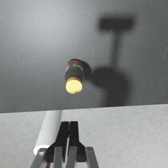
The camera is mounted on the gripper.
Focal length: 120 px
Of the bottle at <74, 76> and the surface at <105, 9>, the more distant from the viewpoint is the surface at <105, 9>.
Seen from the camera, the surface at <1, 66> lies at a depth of 31.2cm.
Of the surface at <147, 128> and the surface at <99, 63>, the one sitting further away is the surface at <147, 128>.
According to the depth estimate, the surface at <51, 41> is 29.0cm from the camera.
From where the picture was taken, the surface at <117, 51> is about 31.3cm away.
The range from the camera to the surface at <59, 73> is 33.2cm.
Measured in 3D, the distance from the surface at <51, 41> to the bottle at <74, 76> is 12.9cm.
